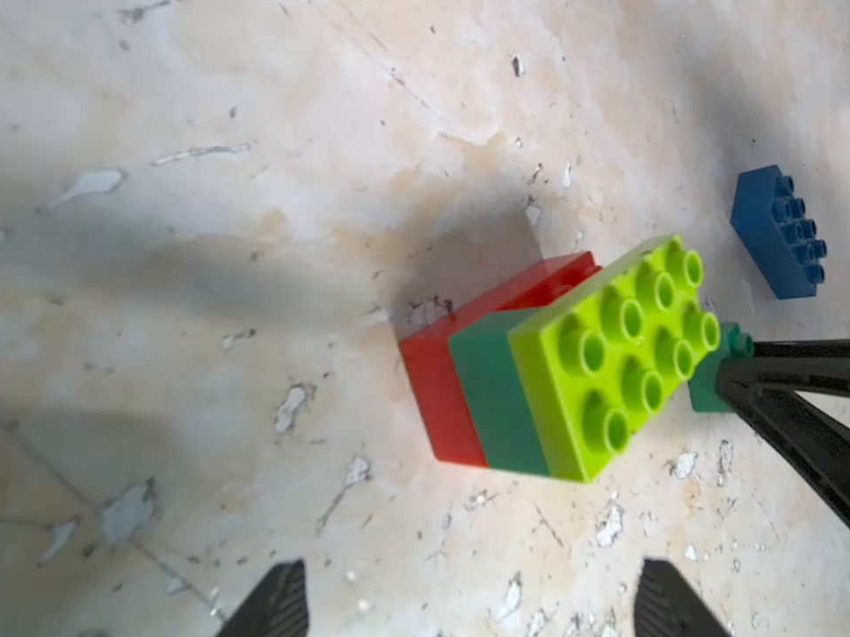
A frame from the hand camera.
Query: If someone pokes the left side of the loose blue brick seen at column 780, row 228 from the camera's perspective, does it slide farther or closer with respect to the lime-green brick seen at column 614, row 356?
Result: farther
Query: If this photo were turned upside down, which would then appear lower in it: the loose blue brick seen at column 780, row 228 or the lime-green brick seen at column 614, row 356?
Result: the loose blue brick
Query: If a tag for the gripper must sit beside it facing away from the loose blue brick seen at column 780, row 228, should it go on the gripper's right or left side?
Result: left
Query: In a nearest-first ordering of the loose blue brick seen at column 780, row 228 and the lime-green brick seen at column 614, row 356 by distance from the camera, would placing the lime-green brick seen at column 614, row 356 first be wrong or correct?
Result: correct
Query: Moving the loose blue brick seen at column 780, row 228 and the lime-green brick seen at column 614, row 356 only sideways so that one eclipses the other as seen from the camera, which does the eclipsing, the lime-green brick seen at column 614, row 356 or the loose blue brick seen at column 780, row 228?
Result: the lime-green brick
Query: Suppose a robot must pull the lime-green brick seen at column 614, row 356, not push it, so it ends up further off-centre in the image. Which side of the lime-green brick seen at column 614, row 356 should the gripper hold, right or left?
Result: right
